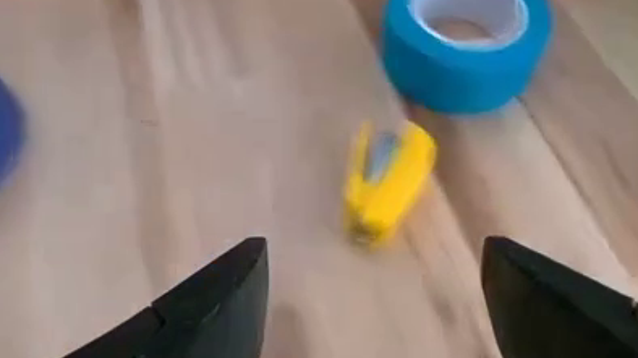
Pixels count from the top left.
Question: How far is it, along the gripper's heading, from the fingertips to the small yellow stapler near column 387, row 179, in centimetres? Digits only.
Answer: 5.4

